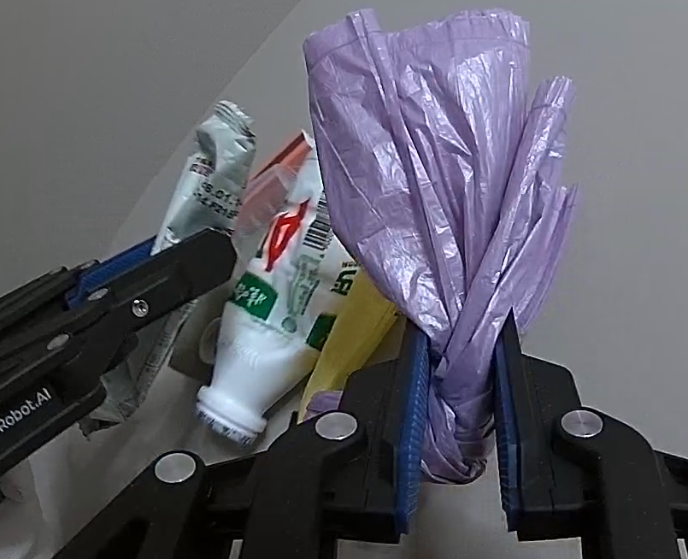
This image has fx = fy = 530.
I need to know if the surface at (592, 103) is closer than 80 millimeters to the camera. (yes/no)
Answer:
no
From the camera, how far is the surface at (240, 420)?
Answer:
225 millimeters
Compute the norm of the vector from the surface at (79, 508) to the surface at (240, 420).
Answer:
233 millimeters
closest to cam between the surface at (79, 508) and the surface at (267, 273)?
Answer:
the surface at (267, 273)
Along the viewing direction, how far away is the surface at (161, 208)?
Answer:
429 millimeters
